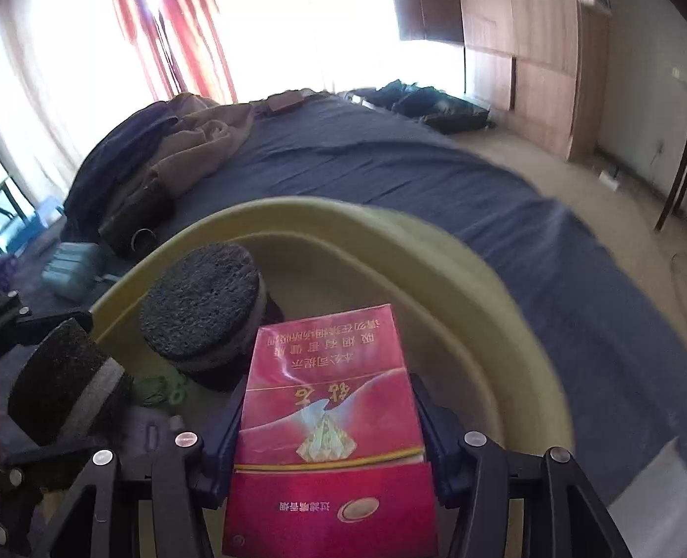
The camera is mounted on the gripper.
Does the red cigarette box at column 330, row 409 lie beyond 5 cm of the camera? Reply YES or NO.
YES
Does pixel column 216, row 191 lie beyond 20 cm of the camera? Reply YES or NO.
YES
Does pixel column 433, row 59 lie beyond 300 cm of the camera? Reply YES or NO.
NO
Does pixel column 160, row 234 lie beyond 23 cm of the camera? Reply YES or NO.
YES
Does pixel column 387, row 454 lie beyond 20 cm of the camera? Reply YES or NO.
NO
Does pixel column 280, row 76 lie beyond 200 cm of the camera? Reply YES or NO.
NO
